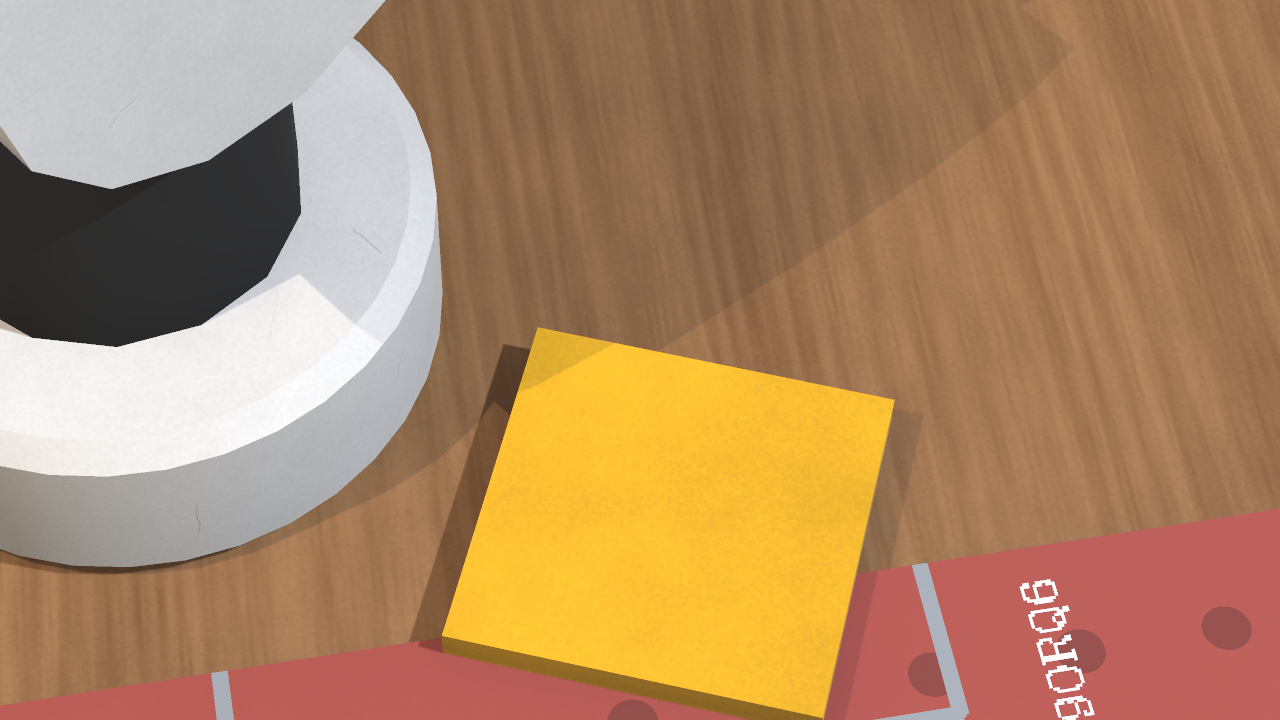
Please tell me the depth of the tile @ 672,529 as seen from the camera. 48.8 cm
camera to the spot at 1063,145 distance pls 54.5 cm
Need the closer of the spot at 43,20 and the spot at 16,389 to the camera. the spot at 43,20
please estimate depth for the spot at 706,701 47.4 cm
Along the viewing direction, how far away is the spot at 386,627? 48.7 cm
